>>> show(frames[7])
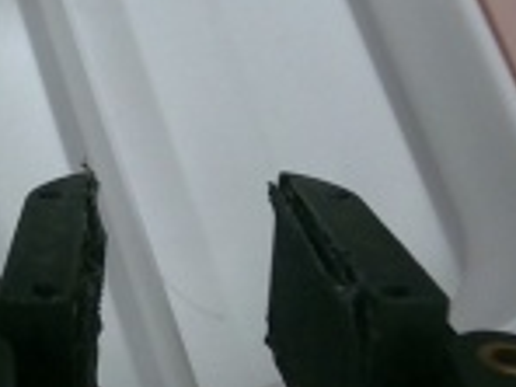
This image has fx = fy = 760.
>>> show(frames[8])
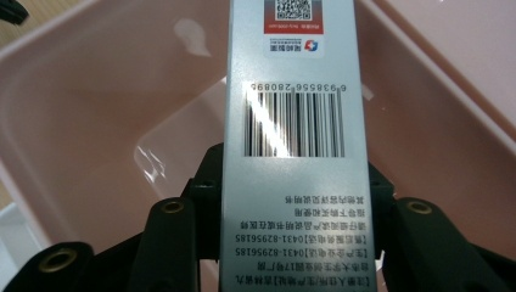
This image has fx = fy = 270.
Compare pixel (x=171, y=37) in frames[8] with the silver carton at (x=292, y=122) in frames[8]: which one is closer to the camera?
The silver carton at (x=292, y=122) in frames[8]

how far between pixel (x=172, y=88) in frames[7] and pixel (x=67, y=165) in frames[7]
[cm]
2.9 centimetres

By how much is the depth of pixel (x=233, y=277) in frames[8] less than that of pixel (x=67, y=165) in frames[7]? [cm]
8.6 centimetres

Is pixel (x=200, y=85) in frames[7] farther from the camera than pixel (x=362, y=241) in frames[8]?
Yep

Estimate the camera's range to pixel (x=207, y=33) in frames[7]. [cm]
16.9 centimetres

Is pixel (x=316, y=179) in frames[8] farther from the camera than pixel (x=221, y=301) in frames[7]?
Nope

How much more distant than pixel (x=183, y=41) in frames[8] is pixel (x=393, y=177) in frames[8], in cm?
2.7 centimetres

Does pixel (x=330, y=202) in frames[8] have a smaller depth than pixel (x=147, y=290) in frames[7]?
Yep

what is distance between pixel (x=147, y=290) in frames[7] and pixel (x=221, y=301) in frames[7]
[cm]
1.6 centimetres

